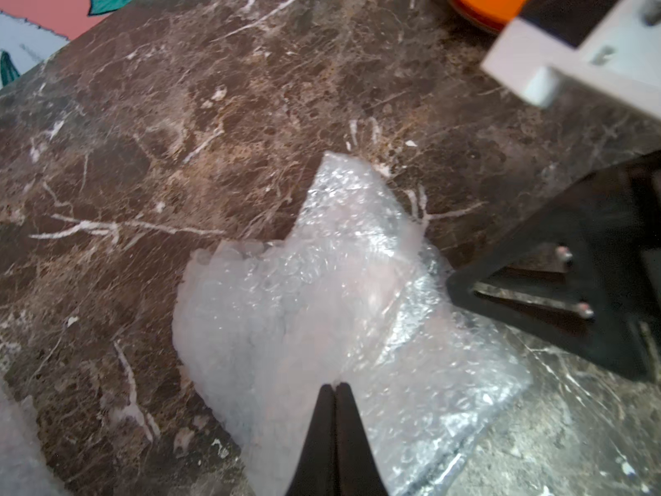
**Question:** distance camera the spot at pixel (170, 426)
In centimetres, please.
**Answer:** 19.0 cm

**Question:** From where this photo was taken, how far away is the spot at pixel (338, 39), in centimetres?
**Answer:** 25.8 cm

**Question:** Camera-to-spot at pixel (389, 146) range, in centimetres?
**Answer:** 22.4 cm

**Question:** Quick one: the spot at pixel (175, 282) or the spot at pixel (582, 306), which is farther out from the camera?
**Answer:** The spot at pixel (175, 282)

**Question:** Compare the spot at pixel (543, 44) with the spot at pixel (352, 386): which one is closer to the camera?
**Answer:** The spot at pixel (543, 44)

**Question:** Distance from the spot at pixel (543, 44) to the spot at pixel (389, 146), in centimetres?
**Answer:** 12.4 cm

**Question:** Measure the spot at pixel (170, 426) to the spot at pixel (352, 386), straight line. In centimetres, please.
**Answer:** 12.9 cm

